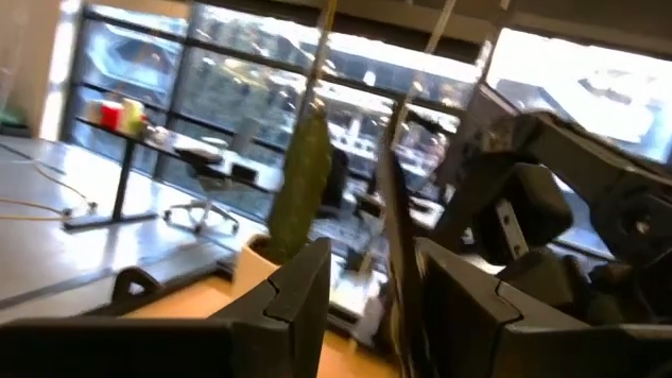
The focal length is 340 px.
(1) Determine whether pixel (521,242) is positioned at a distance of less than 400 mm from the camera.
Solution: yes
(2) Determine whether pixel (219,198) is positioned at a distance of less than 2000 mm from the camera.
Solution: no
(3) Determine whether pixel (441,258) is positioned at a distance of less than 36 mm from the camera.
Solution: no
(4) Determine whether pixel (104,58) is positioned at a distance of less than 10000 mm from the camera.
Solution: yes
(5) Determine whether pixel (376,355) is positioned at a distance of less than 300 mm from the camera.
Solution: no
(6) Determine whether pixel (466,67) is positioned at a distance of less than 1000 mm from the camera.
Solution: no
